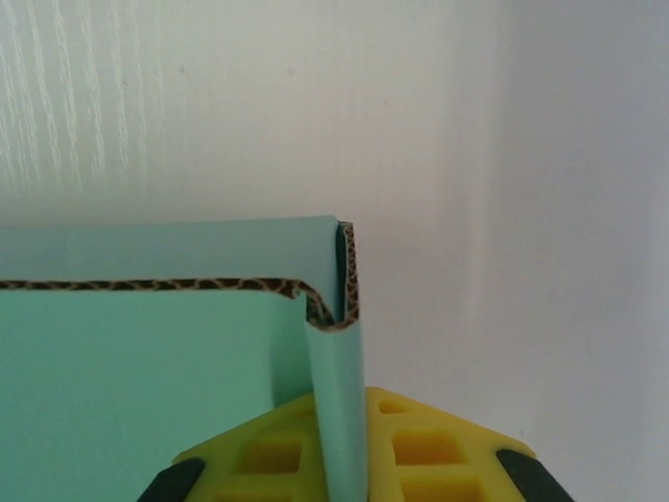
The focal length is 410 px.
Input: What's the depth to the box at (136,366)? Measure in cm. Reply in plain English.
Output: I'd say 11.6 centimeters.
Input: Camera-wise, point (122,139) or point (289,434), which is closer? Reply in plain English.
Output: Point (289,434) is nearer the lens.
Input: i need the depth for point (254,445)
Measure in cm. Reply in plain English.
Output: About 7.1 centimeters from the camera.
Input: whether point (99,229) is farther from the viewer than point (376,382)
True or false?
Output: false
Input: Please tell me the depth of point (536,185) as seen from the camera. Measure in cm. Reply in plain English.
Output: Roughly 13.3 centimeters.
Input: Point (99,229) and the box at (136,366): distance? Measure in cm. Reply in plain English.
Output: Around 4.1 centimeters, point to point.
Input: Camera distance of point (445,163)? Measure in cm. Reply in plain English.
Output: Around 12.3 centimeters.
